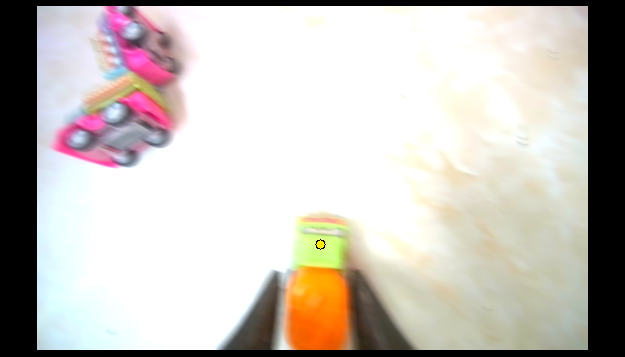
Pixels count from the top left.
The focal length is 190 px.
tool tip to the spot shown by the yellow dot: 2.1 centimeters
